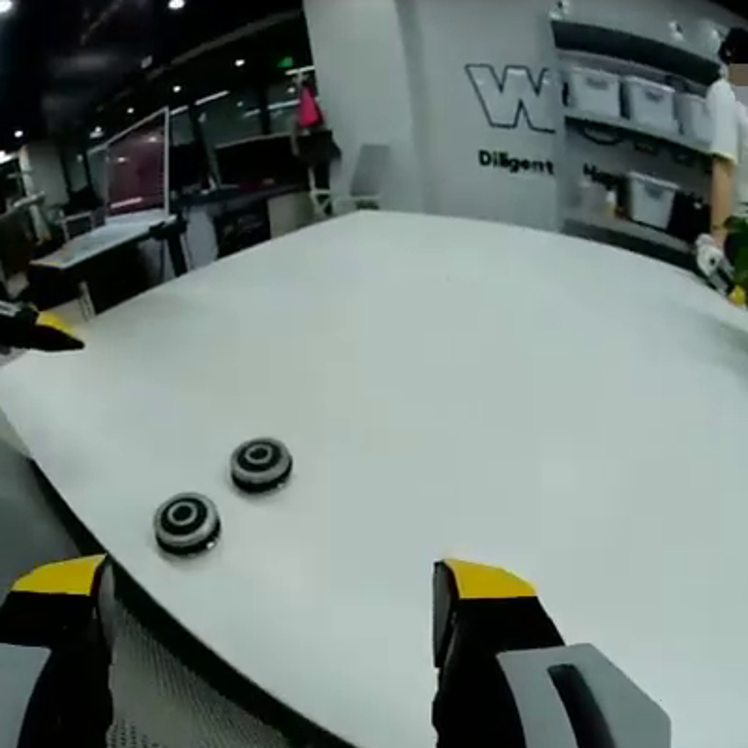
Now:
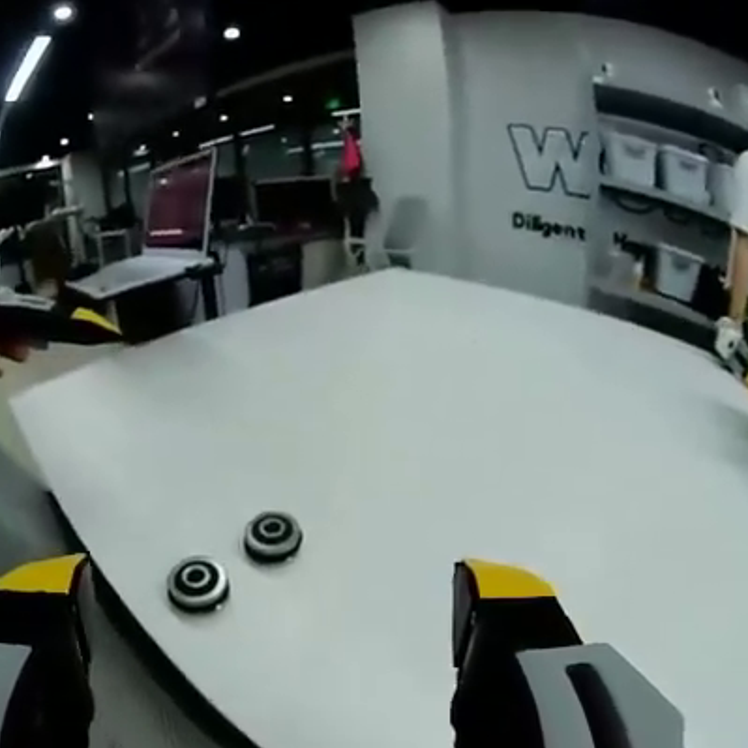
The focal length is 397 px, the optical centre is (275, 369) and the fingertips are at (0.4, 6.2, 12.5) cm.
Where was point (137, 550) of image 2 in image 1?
[120, 498]
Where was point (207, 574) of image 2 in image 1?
[194, 510]
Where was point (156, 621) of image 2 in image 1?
[144, 567]
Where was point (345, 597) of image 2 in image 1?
[344, 519]
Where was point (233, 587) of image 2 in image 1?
[223, 521]
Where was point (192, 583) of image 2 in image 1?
[179, 522]
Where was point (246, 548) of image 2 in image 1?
[233, 478]
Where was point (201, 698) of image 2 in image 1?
[198, 644]
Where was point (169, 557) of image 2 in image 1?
[154, 500]
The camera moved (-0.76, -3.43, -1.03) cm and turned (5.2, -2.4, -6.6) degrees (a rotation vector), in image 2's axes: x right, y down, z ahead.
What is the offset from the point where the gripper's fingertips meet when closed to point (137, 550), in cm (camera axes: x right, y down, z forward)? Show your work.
Match in image 1: (120, 498)
Lens distortion: too large to triangulate
Depth ≈ 28.0 cm
Right of the camera ≈ -11.0 cm
Down from the camera ≈ 14.4 cm
From the fingertips = (right, down, depth) − fingertips = (-11.0, 14.4, 28.0) − (0.4, 6.2, 12.5) = (-11.4, 8.2, 15.5) cm
Is that point where the fingertips would close? no
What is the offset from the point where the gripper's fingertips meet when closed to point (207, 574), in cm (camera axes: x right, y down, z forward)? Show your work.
Match in image 1: (194, 510)
Lens distortion: too large to triangulate
Depth ≈ 24.0 cm
Right of the camera ≈ -4.6 cm
Down from the camera ≈ 13.9 cm
From the fingertips = (right, down, depth) − fingertips = (-4.6, 13.9, 24.0) − (0.4, 6.2, 12.5) = (-5.0, 7.7, 11.5) cm
Is that point where the fingertips would close? no
